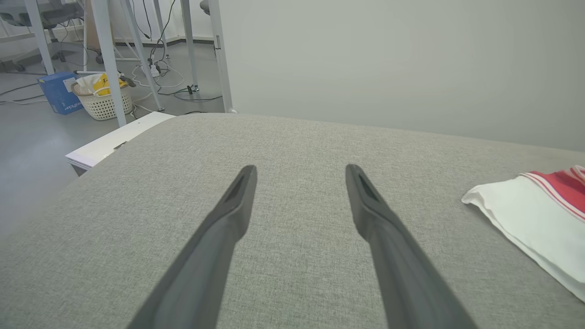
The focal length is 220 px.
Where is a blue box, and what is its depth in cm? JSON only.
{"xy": [57, 92], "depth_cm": 114.1}
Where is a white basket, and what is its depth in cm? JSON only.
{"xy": [103, 100], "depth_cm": 111.9}
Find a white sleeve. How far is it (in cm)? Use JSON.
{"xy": [521, 214], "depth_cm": 22.6}
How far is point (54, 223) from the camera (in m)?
0.22
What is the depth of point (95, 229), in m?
0.21
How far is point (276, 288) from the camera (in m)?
0.17
